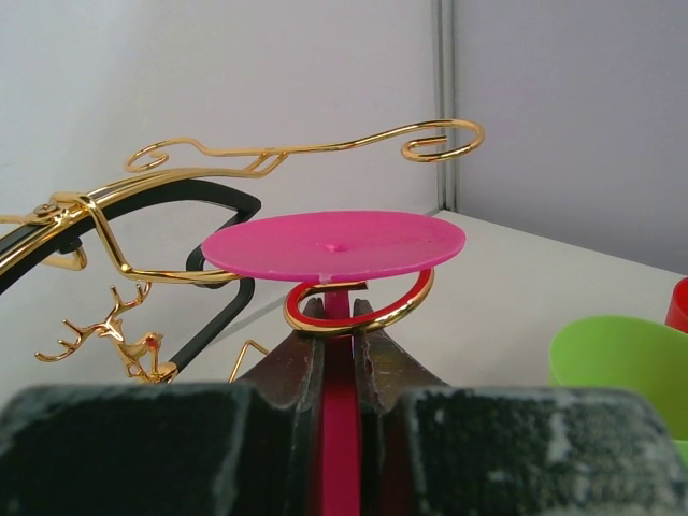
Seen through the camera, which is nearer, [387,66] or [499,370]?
[499,370]

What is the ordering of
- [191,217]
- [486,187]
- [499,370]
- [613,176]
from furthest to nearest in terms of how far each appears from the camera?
1. [486,187]
2. [613,176]
3. [191,217]
4. [499,370]

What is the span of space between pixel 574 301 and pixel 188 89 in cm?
50.8

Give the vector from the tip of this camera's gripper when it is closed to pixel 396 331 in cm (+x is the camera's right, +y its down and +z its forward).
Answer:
(6.1, 7.0, 35.8)

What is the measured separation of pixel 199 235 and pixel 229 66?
0.199m

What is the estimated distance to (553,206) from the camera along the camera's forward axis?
2.190 ft

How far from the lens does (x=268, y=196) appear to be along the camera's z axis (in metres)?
0.554

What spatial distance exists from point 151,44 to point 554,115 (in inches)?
21.08

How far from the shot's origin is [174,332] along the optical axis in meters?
0.522

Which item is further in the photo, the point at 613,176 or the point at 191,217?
the point at 613,176

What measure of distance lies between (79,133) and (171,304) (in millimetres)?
213

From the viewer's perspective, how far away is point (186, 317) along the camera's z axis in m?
0.528

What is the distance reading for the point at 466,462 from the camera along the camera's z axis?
0.031 meters

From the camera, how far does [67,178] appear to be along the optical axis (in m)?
0.397

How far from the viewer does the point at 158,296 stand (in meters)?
0.495

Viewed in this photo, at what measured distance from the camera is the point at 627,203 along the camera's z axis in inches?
22.99

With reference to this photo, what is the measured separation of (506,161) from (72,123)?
0.609 m

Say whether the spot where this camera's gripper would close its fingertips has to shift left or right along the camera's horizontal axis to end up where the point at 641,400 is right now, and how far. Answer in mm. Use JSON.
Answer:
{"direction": "right", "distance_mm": 26}

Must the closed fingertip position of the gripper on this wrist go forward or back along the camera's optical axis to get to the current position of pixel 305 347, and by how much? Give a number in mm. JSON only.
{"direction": "back", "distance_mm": 50}

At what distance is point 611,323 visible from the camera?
0.240 meters

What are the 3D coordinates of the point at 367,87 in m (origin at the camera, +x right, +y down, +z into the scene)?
(0.029, -0.250, 0.609)

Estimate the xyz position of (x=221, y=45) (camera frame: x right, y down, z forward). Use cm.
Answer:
(-13.7, -23.3, 45.5)

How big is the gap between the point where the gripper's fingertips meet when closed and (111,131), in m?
0.377

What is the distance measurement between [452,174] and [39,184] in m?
0.628

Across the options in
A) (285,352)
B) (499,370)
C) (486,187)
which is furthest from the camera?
(486,187)

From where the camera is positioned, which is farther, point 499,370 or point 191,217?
point 191,217

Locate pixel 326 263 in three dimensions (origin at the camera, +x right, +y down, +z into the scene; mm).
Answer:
(-5, 1, 105)
